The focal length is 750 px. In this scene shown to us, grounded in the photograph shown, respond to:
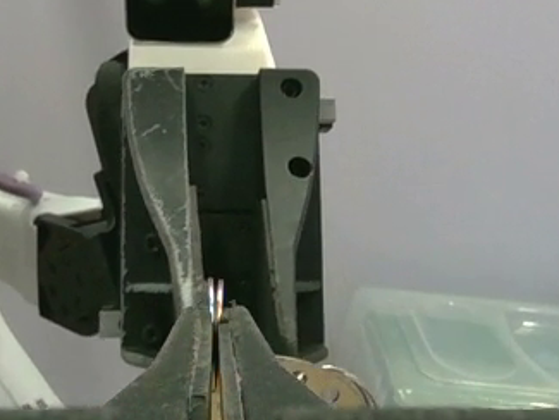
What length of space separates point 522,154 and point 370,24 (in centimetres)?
18.2

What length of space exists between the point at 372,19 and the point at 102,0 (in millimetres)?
250

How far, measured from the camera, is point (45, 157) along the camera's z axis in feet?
2.369

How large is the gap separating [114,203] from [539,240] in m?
0.475

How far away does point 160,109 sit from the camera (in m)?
0.252

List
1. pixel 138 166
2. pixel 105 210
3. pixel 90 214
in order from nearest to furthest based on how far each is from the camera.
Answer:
pixel 138 166, pixel 105 210, pixel 90 214

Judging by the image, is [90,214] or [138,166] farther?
[90,214]

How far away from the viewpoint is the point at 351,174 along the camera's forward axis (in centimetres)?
71.0

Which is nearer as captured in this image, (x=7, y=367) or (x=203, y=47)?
(x=203, y=47)

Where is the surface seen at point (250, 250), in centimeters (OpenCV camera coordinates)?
(-1.1, 1.4, 25.9)

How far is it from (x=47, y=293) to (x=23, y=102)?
36.5cm

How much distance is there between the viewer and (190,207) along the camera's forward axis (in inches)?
9.18

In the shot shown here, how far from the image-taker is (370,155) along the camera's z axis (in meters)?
0.704

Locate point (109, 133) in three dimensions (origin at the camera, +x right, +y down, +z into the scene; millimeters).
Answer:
(-84, -38, 363)

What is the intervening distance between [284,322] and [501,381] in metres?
0.366

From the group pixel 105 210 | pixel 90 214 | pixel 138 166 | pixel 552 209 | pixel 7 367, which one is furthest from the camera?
pixel 552 209

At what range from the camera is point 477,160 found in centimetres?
70.0

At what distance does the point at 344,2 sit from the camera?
0.667 m

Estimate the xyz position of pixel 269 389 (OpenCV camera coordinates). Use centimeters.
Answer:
(-0.1, 2.1, 9.1)

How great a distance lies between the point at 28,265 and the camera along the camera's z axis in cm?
41.8

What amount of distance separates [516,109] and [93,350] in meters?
0.481

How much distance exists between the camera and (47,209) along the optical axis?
43.3 cm

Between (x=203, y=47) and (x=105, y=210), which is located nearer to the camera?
(x=203, y=47)
